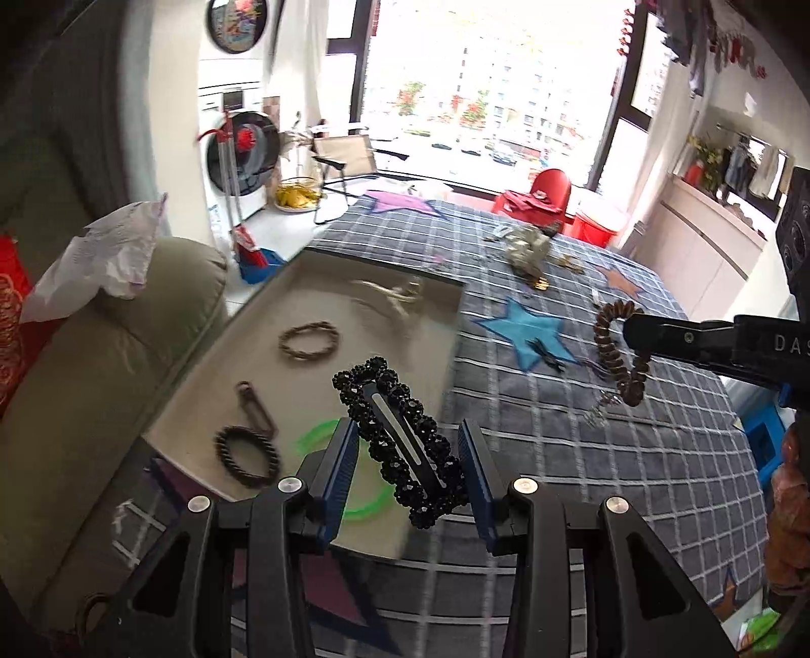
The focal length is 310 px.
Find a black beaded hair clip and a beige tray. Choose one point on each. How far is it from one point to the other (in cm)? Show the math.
Black beaded hair clip: at (403, 439), depth: about 12.1 cm
Beige tray: at (313, 289), depth: about 35.6 cm
Difference in the image plane: about 15.3 cm
Depth difference = 35.6 - 12.1 = 23.5 cm
Total distance = sqrt(difference in the image plane^2 + depth difference^2) = sqrt(15.3^2 + 23.5^2) = 28.0 cm
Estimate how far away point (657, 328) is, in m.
0.117
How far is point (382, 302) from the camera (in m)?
0.333
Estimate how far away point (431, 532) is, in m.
0.192
